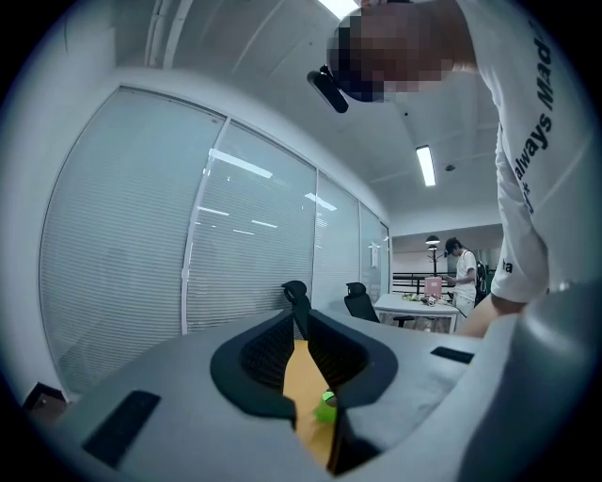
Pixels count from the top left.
1. How long would a straight line from pixel column 328, row 142 to pixel column 256, row 211 be (feet)? Round it. Tell me briefly.
Just about 6 ft.
2. What's the depth to pixel column 345, row 244 (feet)? Round it. Tell me briefly.
About 6 ft from the camera.
3. the depth at pixel column 305, row 153 (feet)? Round it. Tell me briefly.
Approximately 5 ft.
4. what depth is pixel column 298, row 208 at
Report lengths in feet. Round it. Answer in a sentence.
The camera is 4 ft from pixel column 298, row 208.
5. Can you tell how far pixel column 409, row 135 is from the camera (feet)? Round it. Answer in a sentence.
The camera is 6 ft from pixel column 409, row 135.
6. whether pixel column 328, row 142 is farther from the viewer than pixel column 256, row 211
Yes.
